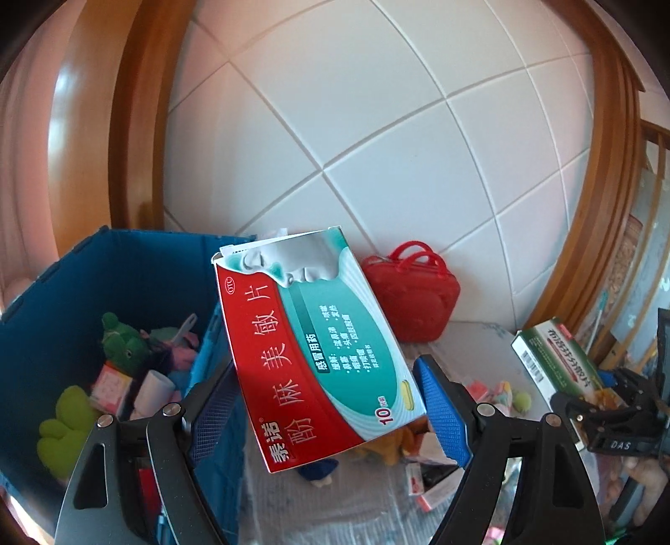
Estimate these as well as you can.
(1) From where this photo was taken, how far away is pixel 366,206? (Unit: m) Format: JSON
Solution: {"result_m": 0.700}
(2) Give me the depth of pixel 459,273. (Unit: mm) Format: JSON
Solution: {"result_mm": 849}
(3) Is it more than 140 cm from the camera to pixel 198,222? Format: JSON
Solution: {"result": false}
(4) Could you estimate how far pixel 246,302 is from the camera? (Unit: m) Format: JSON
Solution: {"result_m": 0.111}
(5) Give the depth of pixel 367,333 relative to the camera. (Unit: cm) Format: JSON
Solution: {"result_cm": 10.7}
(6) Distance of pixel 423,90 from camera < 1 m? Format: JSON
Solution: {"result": true}
